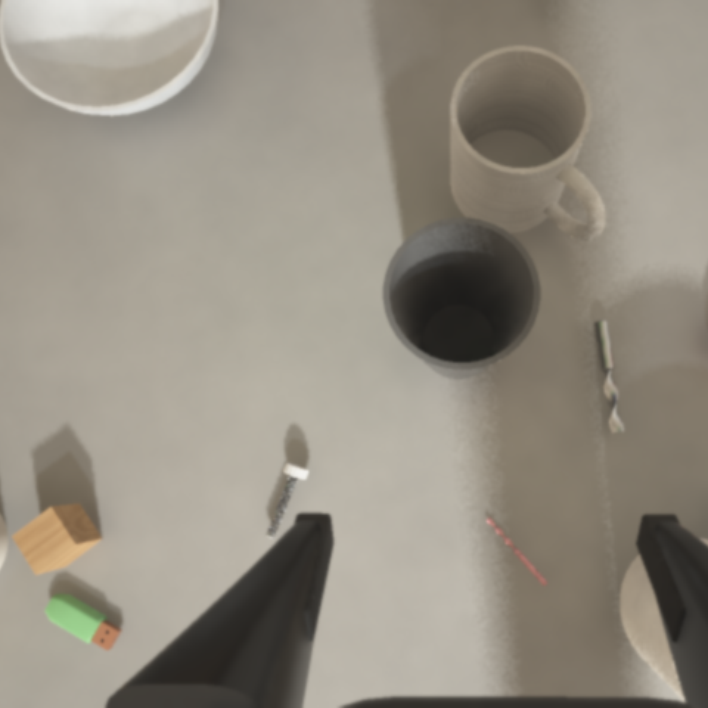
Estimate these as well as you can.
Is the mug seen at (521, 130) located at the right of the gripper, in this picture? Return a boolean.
true
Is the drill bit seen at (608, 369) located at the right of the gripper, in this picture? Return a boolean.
true
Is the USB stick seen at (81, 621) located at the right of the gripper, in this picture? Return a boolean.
false
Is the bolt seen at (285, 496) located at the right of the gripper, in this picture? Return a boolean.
false
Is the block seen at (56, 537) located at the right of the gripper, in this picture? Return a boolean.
false
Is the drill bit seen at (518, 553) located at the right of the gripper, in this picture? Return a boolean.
true
